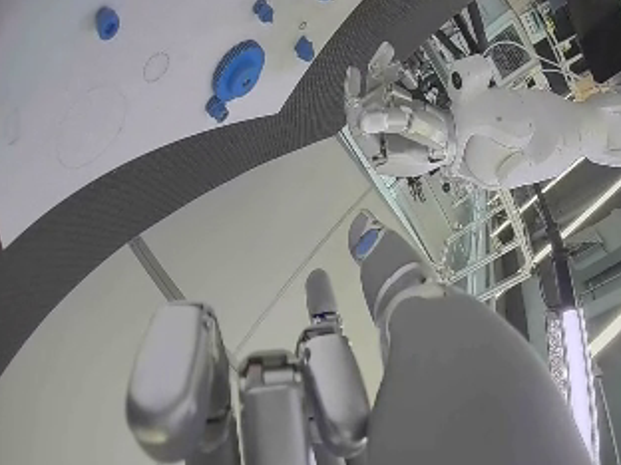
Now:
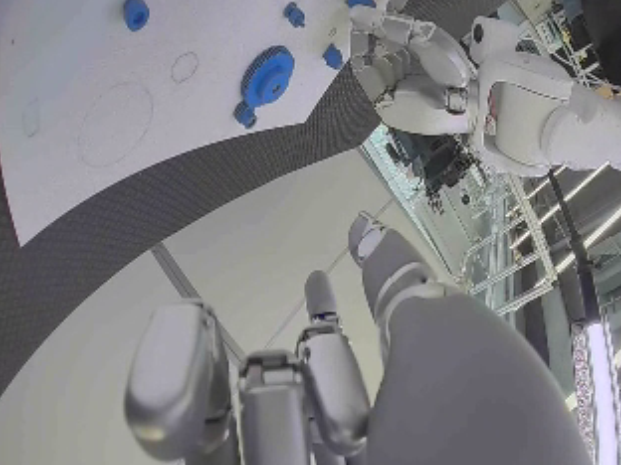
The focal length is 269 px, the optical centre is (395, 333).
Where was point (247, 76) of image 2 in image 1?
[218, 72]
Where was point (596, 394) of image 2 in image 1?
[570, 377]
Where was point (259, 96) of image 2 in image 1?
[230, 90]
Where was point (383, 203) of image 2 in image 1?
[362, 191]
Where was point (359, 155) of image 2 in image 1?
[336, 143]
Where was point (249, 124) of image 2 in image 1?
[221, 117]
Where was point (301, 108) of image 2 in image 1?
[273, 100]
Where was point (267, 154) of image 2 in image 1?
[241, 145]
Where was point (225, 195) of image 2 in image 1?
[200, 188]
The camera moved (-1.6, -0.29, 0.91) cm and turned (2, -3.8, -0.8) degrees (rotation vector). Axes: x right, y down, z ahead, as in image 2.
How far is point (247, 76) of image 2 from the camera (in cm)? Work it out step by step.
Match in image 1: (218, 72)
Lens distortion: too large to triangulate
Depth by eye ≈ 19.1 cm
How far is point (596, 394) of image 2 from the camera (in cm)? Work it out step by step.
Match in image 1: (570, 377)
Lens distortion: too large to triangulate
Depth by eye ≈ 53.6 cm
